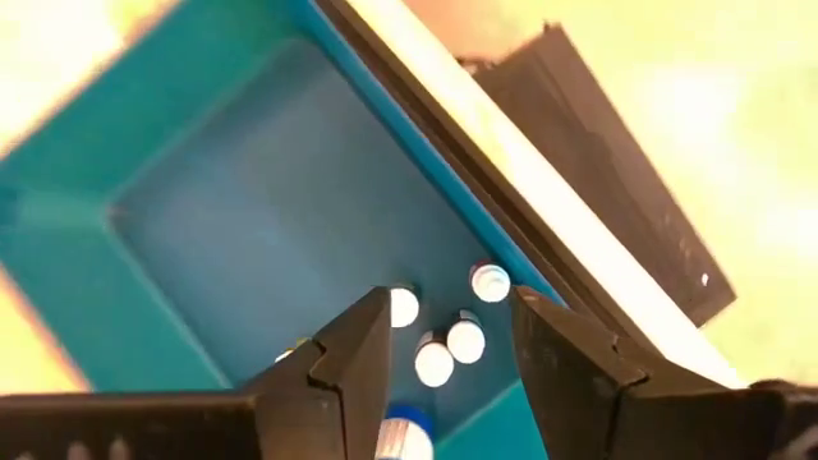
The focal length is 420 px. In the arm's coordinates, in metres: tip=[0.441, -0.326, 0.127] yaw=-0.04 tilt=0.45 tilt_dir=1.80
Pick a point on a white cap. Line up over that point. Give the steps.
White cap: pixel (490, 276)
Going straight down, the gripper lands at: (462, 280)
Offset right in the picture ≈ 0.014 m
Offset up in the picture ≈ 0.004 m
Picture right, in the arm's axes = (cos(yaw), sin(yaw)) = (cos(-0.04), sin(-0.04)) = (0.999, -0.040)
Picture up, in the arm's axes = (-sin(yaw), cos(yaw)) = (0.040, 0.999)
Move = offset right × picture right + offset up × picture up = 0.014 × (0.999, -0.040) + 0.004 × (0.040, 0.999) = (0.014, 0.003) m
Target = tip + move = (0.441, -0.326) + (0.014, 0.003) = (0.455, -0.323) m
Length of the move = √(0.014² + 0.003²) = 0.014 m
Lined up already (within 0.02 m)? 0.014 < 0.02, so yes
